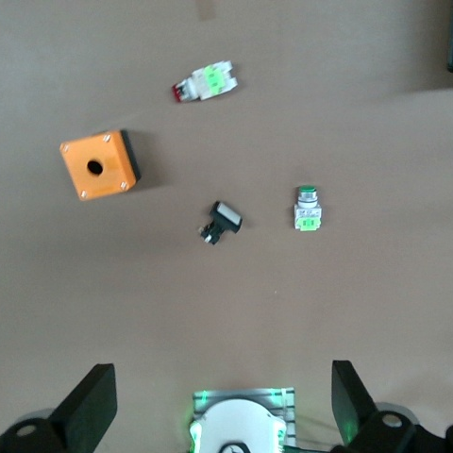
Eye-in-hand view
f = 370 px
Prompt: The orange box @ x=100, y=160 is to the right of the end effector, true? Return JSON.
Response: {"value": false}

Prompt: Tell me whether the orange box is above or below the gripper axis in the wrist view, and how far. Report lengths in centimetres. Return JSON. Count down as positive.
Response: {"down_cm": -12.6}

Prompt: How far ahead of the fingertips is the orange box, measured along the gripper's pointing direction in centimetres? Return JSON.
Response: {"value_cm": 32.9}

